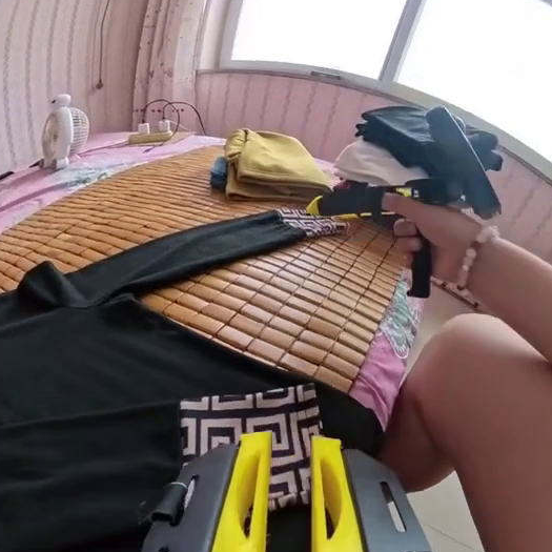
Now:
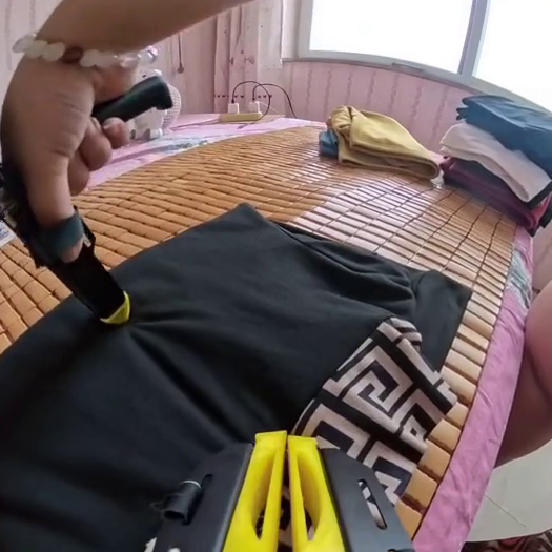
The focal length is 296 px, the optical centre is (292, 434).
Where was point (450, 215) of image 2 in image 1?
[333, 249]
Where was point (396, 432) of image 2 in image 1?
hidden
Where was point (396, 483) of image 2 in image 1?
out of view
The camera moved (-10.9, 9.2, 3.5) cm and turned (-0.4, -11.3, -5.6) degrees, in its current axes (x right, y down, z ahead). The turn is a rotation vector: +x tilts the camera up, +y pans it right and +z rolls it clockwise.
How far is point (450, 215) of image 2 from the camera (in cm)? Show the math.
In image 1: (333, 249)
Lens distortion: too large to triangulate
Estimated depth ≈ 47.3 cm
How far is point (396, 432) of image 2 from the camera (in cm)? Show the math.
In image 1: hidden, so can't triangulate
Estimated depth ≈ 21.0 cm
